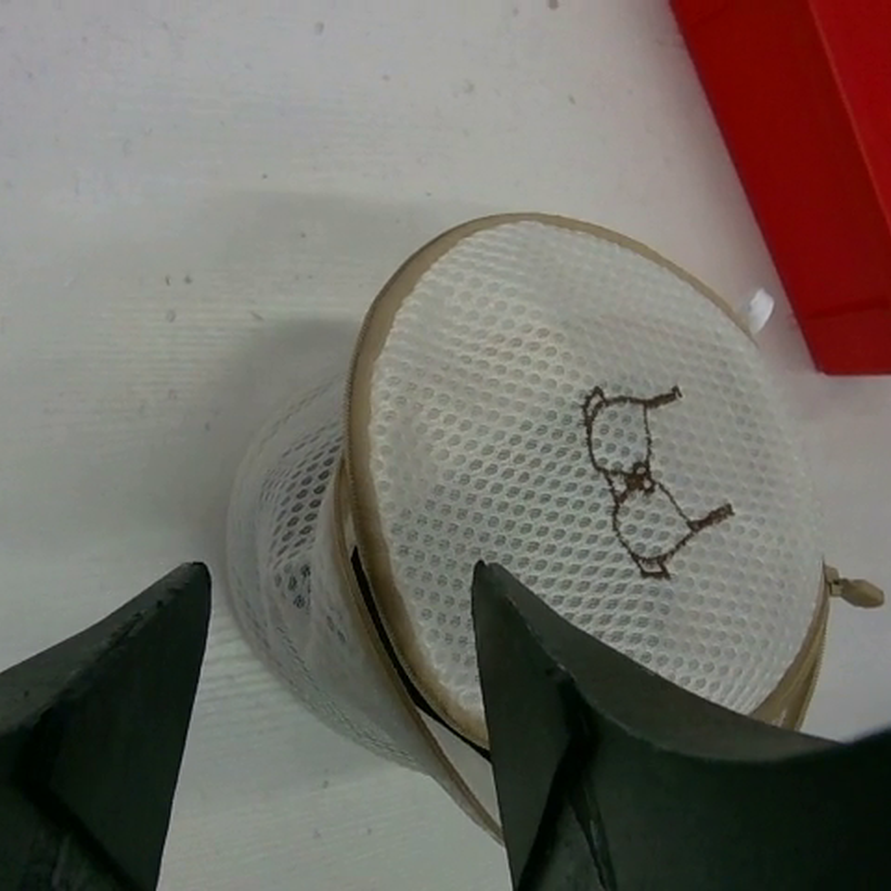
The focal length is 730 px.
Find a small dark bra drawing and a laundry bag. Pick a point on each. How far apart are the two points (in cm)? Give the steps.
Small dark bra drawing: at (652, 528), depth ≈ 20.5 cm
Laundry bag: at (554, 409), depth ≈ 19.8 cm
Difference across the image ≈ 4.5 cm
Depth difference = 20.5 − 19.8 = 0.7 cm
Straight-line distance = √(difference across the image² + depth difference²) = √(4.5² + 0.7²) = 4.6 cm
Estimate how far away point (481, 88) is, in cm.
34.0
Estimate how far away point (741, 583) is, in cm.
21.1
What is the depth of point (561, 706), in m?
0.081
